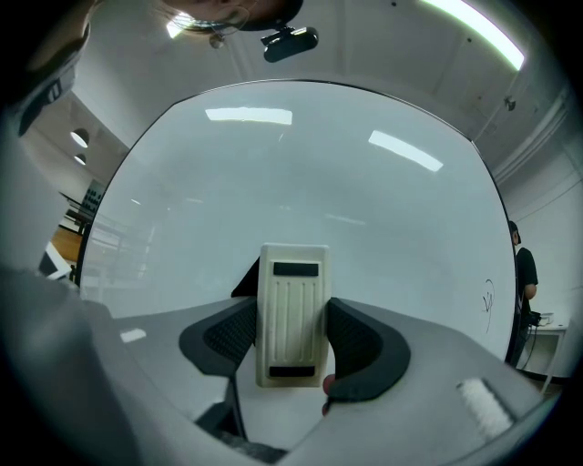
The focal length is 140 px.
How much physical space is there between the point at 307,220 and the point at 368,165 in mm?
131

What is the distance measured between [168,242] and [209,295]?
9.9cm

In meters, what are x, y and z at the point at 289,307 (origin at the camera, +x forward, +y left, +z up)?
(0.084, 0.003, -0.050)

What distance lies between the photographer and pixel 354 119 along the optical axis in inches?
8.80

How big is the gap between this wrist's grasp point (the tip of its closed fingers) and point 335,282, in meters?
0.05

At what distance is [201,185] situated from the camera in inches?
7.03

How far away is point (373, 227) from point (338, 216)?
44 millimetres

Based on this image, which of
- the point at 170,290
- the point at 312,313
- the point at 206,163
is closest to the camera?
the point at 312,313

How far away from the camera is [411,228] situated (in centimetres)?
14.3

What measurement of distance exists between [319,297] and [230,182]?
0.18 metres

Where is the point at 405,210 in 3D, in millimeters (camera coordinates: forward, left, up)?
(151, -148, 28)

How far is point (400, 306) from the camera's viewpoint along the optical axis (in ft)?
0.38

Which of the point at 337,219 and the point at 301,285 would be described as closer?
the point at 301,285

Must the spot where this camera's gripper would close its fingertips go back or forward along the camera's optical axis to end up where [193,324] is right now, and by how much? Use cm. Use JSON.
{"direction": "back", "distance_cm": 6.1}

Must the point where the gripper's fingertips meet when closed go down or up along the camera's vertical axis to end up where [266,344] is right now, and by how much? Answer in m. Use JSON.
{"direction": "down", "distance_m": 0.022}

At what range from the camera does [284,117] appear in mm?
232

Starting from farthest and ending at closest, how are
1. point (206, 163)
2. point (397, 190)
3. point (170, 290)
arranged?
point (206, 163), point (397, 190), point (170, 290)

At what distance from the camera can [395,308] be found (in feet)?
0.38

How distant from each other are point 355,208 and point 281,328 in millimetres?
144

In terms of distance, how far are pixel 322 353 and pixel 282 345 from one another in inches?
1.11

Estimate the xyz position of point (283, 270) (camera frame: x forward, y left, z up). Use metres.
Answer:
(0.092, 0.007, -0.027)

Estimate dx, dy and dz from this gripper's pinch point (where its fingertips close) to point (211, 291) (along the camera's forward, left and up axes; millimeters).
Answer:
(19, 79, -10)

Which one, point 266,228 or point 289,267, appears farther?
point 266,228

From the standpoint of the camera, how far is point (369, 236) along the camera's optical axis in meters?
0.14

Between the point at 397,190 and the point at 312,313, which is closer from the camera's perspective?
the point at 312,313

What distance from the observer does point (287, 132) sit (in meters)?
0.21

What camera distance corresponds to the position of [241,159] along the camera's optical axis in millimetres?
192
